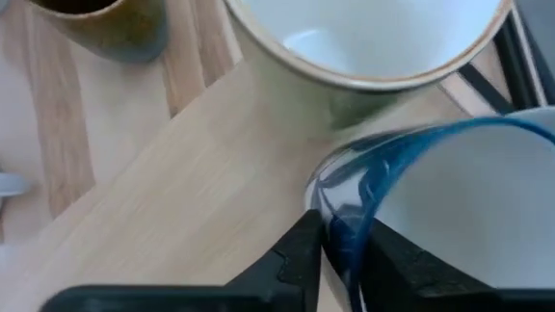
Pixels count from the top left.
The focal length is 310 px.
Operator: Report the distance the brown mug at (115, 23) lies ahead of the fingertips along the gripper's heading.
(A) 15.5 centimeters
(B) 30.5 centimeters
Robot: A
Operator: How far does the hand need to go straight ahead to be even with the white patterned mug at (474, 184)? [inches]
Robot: 0.3 inches.
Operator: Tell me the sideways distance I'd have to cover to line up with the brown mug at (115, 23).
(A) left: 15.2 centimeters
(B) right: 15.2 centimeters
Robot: A
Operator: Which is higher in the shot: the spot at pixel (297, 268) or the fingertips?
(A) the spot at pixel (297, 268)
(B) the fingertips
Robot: B
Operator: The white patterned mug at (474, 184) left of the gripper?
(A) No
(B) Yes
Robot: A
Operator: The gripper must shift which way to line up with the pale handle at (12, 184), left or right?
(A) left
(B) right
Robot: A
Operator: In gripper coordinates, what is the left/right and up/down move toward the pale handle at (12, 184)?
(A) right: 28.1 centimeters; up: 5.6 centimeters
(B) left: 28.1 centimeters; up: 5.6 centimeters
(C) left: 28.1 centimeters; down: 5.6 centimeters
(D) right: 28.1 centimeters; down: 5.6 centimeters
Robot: C
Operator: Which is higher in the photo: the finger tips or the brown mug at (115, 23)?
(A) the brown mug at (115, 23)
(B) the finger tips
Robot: A
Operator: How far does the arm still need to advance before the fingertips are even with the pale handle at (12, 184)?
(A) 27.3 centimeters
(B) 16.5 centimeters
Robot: B
